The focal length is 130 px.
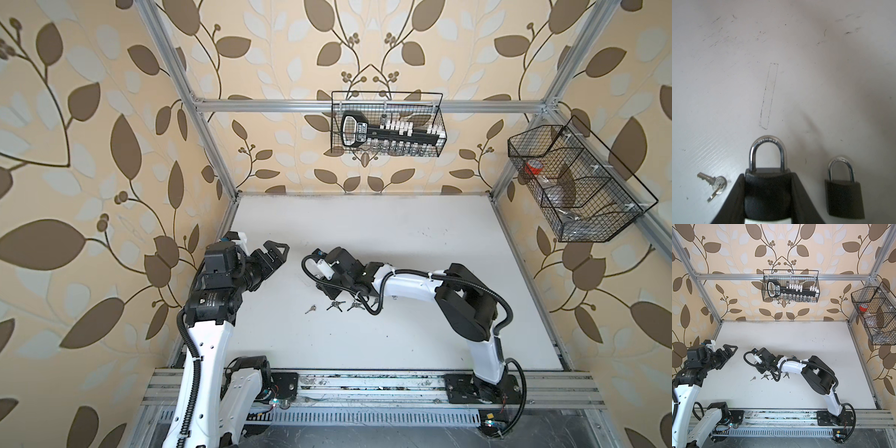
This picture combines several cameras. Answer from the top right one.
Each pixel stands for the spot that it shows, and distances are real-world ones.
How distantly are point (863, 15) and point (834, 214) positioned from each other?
245 millimetres

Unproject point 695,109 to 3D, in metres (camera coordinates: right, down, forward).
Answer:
(-0.128, -0.004, 0.166)

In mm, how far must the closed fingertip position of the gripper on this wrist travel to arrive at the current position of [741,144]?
73

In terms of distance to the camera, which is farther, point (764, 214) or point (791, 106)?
point (791, 106)

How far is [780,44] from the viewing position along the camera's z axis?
0.620ft

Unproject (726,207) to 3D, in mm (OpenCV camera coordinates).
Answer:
(-29, 45, 60)

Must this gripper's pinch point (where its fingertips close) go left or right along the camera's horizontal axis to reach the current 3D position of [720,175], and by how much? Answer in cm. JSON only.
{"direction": "left", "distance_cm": 6.4}

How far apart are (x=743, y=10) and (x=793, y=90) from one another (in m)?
0.17

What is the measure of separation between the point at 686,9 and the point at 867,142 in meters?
0.36

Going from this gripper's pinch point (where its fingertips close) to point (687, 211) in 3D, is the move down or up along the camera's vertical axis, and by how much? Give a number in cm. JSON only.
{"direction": "down", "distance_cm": 6.1}

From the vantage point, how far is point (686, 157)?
0.15 m

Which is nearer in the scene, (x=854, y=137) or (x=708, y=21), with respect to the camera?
(x=854, y=137)

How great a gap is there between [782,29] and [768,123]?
141 mm

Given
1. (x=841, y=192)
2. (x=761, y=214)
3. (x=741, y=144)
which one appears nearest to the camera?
(x=761, y=214)

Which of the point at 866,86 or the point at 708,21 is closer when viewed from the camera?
the point at 866,86

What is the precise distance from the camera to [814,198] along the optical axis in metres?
0.14

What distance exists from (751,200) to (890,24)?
0.867ft

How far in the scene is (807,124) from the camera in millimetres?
160

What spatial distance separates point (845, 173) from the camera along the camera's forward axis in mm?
147

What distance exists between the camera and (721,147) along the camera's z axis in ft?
0.50

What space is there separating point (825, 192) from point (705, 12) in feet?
1.05

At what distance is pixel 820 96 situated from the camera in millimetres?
168

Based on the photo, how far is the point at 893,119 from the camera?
16.1cm

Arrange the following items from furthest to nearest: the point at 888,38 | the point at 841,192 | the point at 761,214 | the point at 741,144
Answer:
the point at 888,38 → the point at 741,144 → the point at 841,192 → the point at 761,214

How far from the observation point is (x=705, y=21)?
8.06 inches

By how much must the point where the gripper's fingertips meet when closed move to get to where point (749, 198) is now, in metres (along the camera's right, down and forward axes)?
(-0.009, 0.003, -0.016)

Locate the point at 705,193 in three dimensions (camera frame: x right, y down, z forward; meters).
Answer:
(-0.095, 0.092, 0.141)
